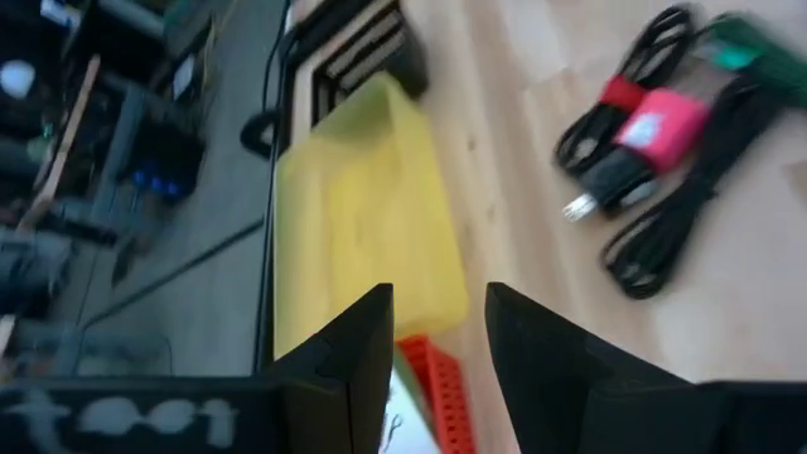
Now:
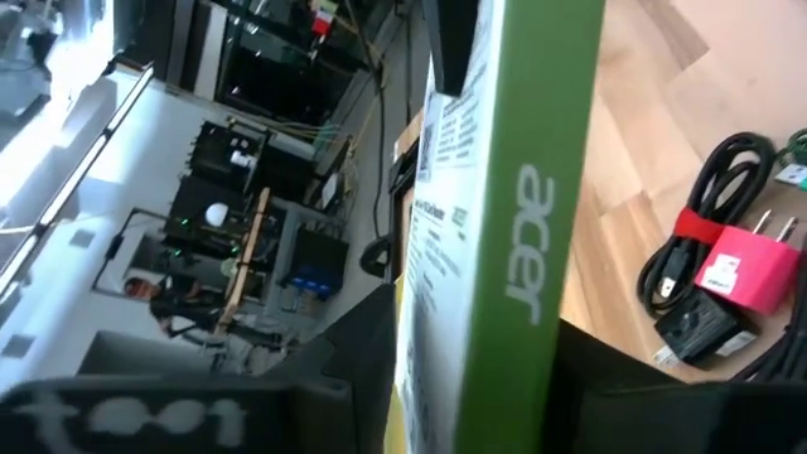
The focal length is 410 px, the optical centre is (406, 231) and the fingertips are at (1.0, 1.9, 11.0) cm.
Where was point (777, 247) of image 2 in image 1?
[691, 107]
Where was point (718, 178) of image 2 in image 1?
[645, 50]
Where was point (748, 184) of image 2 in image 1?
[673, 54]
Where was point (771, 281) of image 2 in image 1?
[680, 138]
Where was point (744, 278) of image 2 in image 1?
[658, 135]
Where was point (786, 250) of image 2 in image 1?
[696, 110]
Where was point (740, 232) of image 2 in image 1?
[661, 96]
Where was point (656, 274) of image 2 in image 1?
[576, 138]
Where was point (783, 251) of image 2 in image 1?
[694, 111]
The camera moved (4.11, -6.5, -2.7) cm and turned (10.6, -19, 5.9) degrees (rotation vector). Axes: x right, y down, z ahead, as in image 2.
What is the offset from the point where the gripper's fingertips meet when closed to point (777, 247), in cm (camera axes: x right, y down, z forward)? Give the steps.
In image 1: (691, 107)
Lens distortion: small
Without the rotation = (691, 107) rotated by (-10.6, 19, -5.9) degrees = (920, 112)
Shift in x = 920 − 777 = 143 px
Pixels from centre = 920 − 406 = 514 px
Depth = (focal length × move right − pixels from centre × move ahead) / shift = (410 × 4.11 − 514 × (-2.7)) / 143 = (1685.1 − (-1387.8)) / 143 = 3072.9 / 143 = 21.5 cm
Right of the camera ≈ 19.8 cm
Down from the camera ≈ 0.9 cm
Offset = (right, down, depth) − fingertips = (19.8, 0.9, 21.5) − (1.0, 1.9, 11.0) = (18.8, -1.0, 10.5) cm
Between the fingers? no
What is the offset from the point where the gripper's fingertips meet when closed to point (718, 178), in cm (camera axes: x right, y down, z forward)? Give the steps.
In image 1: (645, 50)
Lens distortion: small
Without the rotation = (645, 50) rotated by (-10.6, 19, -5.9) degrees = (824, 61)
Shift in y = 61 − 178 = -117 px
Pixels from centre = 61 − 231 = -170 px
Depth = (focal length × move down − pixels from centre × move ahead) / shift = (410 × (-6.5) − (-170) × (-2.7)) / (-117) = (-2665 − 459) / (-117) = -3124 / (-117) = 26.7 cm
Right of the camera ≈ 20.6 cm
Down from the camera ≈ -3.5 cm
Offset = (right, down, depth) − fingertips = (20.6, -3.5, 26.7) − (1.0, 1.9, 11.0) = (19.6, -5.4, 15.7) cm
Between the fingers? no
